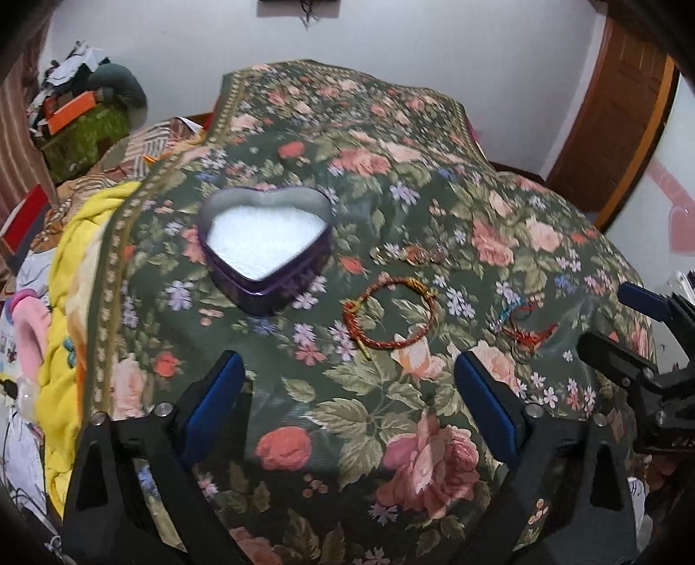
depth reading for the spot at <533, 137> = 59.4 inches.
range to the spot at <399, 476> = 4.2 inches.
farther object (the spot at <380, 420> | the spot at <542, 242>) = The spot at <542, 242>.
nearest pick (the spot at <392, 374>, the spot at <471, 143>) = The spot at <392, 374>.
distance camera to the spot at <385, 205> = 9.3 inches.
the spot at <385, 205> → the spot at <533, 137> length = 85.7 inches.
the spot at <399, 476> ↔ the spot at <542, 242> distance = 10.2 inches.
